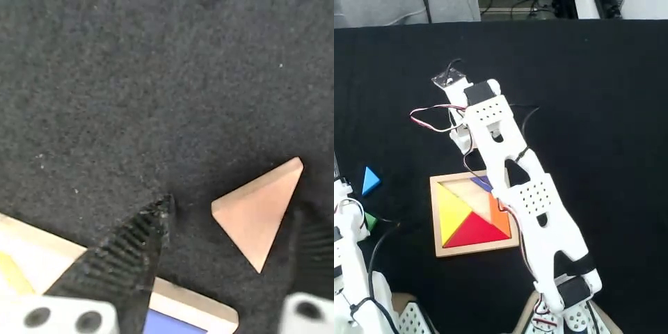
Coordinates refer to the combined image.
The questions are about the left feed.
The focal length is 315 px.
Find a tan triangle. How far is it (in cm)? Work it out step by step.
Position in the image: (259, 209)
Edge pixels: (227, 193), (282, 216)
Apparent span = √((282 − 227)² + (216 − 193)²) = 60 px
Physical span ≈ 2.1 cm
Distance = focal length × physical span ÷ apparent span = 315 × 2.1 ÷ 60 = 11.0 cm
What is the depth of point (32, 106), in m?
0.108
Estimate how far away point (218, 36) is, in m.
0.096
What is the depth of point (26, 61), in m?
0.101
